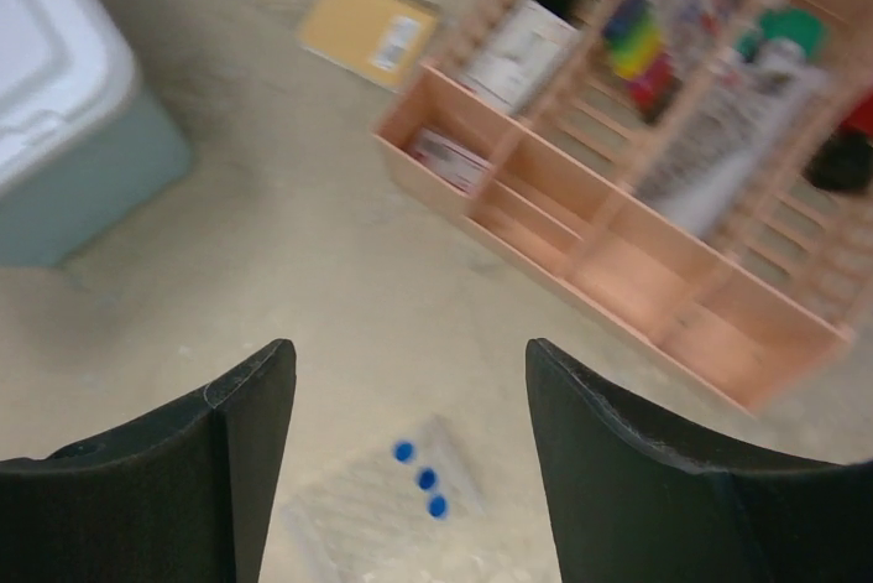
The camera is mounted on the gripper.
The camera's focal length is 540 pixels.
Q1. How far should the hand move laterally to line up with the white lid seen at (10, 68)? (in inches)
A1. Looks like 9.6 in to the left.

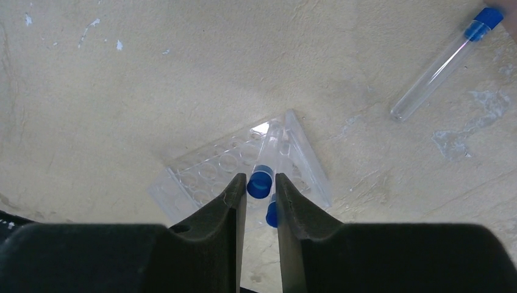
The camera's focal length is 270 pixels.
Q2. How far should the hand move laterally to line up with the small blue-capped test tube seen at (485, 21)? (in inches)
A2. Looks like 5.4 in to the right.

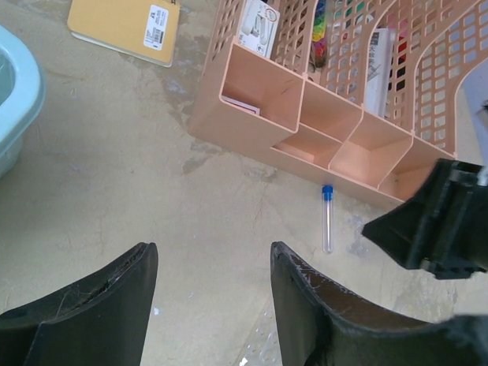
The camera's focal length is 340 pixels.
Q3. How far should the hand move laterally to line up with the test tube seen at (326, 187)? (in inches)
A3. Looks like 5.1 in to the right.

